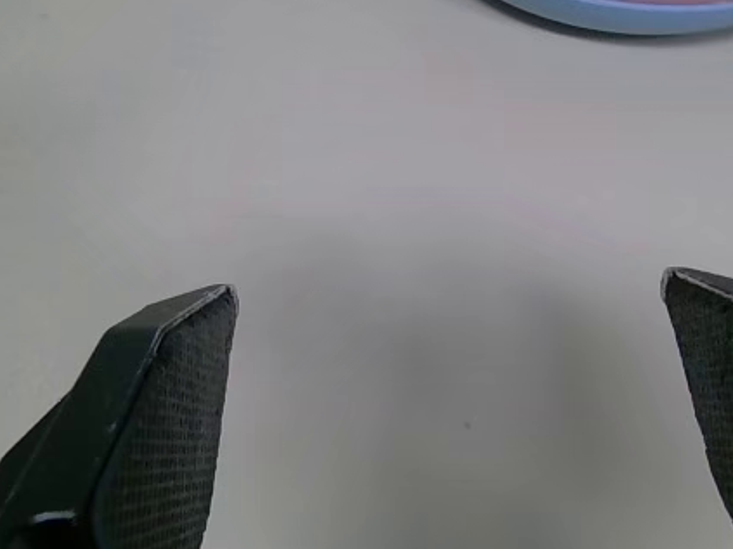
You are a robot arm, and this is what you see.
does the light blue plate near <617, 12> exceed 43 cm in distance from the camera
Nope.
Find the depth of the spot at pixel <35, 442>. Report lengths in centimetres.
6.4 cm.
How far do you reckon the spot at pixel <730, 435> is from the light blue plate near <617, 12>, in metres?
0.217 m.
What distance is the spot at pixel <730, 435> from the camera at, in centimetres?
8.2 cm.
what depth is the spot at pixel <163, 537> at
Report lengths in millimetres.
71 mm.
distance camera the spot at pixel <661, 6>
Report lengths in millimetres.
250 mm.
